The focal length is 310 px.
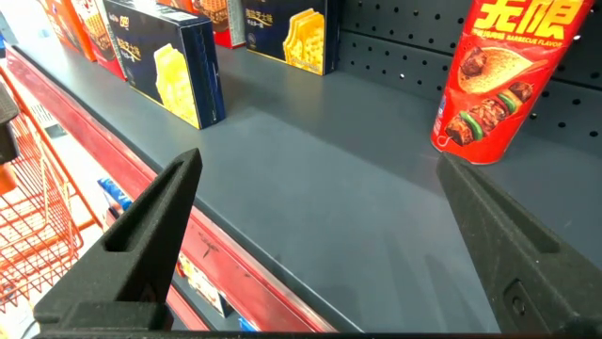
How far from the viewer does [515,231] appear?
0.085 meters

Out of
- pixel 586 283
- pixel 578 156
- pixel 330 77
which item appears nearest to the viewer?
pixel 586 283

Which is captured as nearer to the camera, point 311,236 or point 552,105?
point 311,236

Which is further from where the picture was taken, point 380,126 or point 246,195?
point 380,126

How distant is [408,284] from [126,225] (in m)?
0.191

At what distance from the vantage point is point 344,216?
26.0cm

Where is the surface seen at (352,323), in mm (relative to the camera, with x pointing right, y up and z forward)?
(34, -100, 197)

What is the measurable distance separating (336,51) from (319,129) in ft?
0.694

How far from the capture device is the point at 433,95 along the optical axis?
44.2 centimetres

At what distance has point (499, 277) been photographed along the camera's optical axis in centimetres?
8.6

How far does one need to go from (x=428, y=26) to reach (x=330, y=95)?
0.158 metres

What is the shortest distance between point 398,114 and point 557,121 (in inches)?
6.85

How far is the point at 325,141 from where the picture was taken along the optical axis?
342 mm

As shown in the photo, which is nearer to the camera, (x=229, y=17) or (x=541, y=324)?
(x=541, y=324)

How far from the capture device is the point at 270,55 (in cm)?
56.1

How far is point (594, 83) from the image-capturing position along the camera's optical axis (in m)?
0.319

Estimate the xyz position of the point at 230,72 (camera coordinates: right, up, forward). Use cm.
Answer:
(-11.0, 15.4, 49.0)

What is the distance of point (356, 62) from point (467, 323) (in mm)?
410

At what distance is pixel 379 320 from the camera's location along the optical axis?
197 mm

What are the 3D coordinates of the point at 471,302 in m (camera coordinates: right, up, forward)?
(0.117, -0.091, 0.207)

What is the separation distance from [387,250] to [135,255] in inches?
7.76

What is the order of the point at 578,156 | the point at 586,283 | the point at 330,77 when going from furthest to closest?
the point at 330,77
the point at 578,156
the point at 586,283

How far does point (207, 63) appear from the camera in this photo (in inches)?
13.01
